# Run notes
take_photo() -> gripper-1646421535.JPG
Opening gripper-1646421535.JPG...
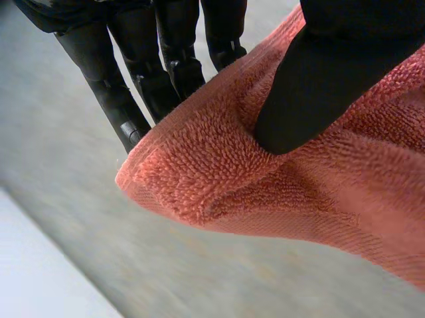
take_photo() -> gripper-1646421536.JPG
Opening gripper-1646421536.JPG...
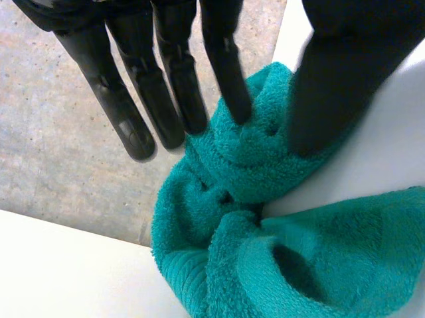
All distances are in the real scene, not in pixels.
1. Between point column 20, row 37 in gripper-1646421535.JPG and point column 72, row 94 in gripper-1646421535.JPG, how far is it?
About 33.6cm apart.
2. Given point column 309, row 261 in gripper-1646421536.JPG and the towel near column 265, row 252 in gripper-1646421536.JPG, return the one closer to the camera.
the towel near column 265, row 252 in gripper-1646421536.JPG
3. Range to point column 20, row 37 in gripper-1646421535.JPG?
The depth is 83.8cm.
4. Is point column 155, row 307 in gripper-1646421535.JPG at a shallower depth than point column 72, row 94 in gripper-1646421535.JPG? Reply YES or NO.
YES.
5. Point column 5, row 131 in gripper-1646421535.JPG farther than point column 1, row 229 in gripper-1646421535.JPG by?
Roughly 15.7cm.
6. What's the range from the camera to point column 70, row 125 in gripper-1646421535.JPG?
I'd say 70.5cm.
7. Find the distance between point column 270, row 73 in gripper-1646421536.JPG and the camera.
About 24.3cm.
